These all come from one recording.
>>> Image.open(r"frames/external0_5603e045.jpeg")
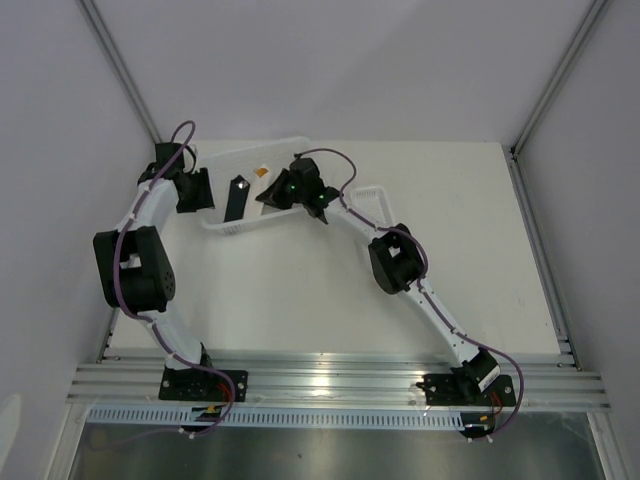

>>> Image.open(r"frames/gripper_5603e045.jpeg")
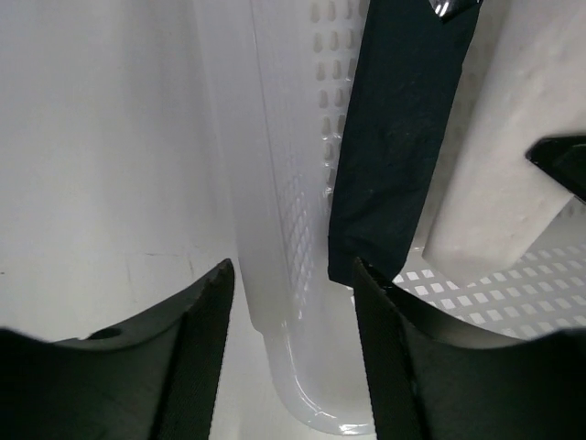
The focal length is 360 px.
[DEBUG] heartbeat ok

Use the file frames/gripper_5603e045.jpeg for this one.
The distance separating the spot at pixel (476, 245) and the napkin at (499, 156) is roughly 0.06m.
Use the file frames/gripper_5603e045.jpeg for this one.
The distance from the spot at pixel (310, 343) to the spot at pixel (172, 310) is 0.19m.
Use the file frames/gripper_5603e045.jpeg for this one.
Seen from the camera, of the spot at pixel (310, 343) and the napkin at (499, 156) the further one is the spot at pixel (310, 343).
